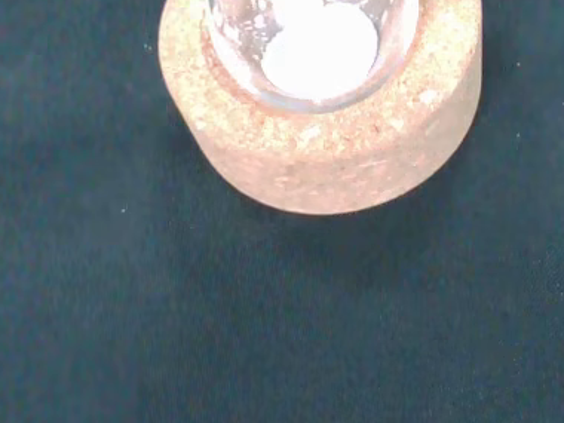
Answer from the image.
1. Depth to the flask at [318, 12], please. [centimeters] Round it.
20 centimeters
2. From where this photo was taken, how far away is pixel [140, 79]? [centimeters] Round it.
26 centimeters
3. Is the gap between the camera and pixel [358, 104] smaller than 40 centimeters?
yep
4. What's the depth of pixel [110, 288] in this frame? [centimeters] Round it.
23 centimeters
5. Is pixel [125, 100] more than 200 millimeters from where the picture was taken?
yep
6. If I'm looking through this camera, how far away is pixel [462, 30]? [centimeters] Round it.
21 centimeters
